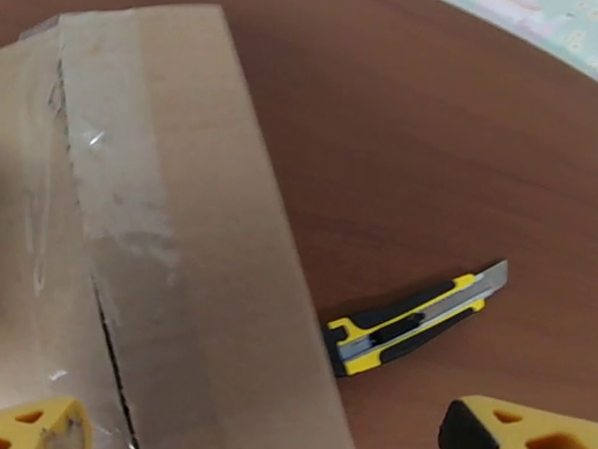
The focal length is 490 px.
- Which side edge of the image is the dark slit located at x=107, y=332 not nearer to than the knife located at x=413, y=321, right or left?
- Right.
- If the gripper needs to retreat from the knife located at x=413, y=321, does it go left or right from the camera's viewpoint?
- Left.
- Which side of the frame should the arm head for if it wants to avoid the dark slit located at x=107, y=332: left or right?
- Right.
